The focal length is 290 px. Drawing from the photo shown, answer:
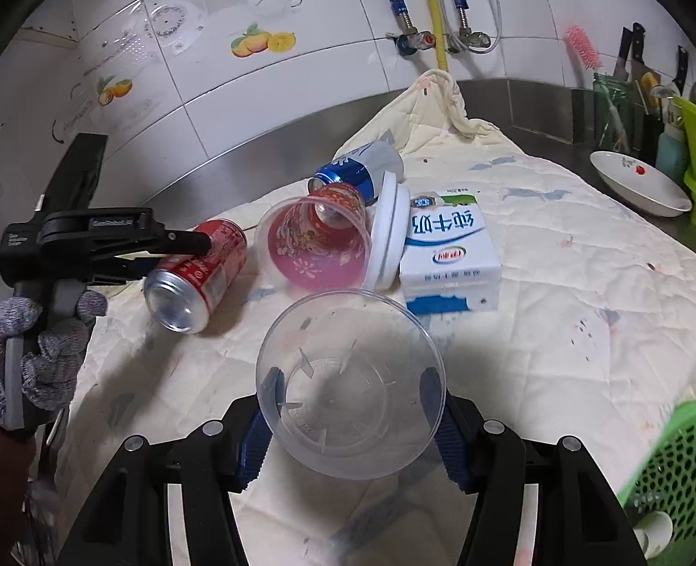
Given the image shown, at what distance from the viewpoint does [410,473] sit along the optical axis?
120mm

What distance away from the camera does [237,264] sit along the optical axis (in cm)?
24.5

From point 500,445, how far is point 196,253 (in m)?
0.221

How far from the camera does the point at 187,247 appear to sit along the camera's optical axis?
190mm

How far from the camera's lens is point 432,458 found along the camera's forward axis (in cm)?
12.3

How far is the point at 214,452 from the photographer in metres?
0.062

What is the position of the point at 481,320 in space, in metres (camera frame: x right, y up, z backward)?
(0.090, -0.024, -0.176)

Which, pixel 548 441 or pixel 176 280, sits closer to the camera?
pixel 548 441

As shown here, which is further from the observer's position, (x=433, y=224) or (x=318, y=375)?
(x=433, y=224)

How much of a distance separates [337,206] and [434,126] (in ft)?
1.184

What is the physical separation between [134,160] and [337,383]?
470 millimetres

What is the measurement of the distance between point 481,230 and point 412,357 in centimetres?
12.3

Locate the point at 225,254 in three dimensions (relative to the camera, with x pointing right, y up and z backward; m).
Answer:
(-0.104, 0.026, -0.227)

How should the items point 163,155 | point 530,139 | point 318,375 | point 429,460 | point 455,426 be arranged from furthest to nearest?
point 530,139
point 163,155
point 429,460
point 318,375
point 455,426

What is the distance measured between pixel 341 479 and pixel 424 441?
0.254ft

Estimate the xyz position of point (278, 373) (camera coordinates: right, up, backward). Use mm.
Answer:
(-24, -31, -94)

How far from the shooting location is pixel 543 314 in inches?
6.34

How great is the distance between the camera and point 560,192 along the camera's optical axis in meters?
0.254

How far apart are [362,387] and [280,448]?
0.309 feet

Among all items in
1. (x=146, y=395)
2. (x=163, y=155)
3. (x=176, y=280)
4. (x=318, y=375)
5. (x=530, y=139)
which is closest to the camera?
(x=318, y=375)

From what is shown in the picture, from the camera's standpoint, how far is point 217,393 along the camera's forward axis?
0.191 m

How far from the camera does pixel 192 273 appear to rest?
186mm

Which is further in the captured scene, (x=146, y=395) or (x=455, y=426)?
(x=146, y=395)
